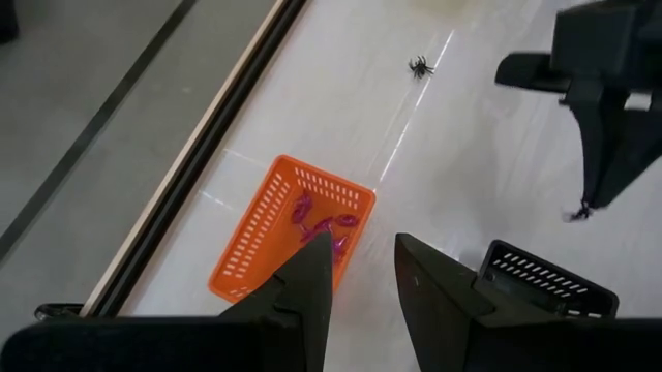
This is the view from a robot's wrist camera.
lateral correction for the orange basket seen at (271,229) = left
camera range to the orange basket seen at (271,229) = 38.1 centimeters
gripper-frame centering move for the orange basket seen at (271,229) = left 8.2 centimeters, down 11.8 centimeters
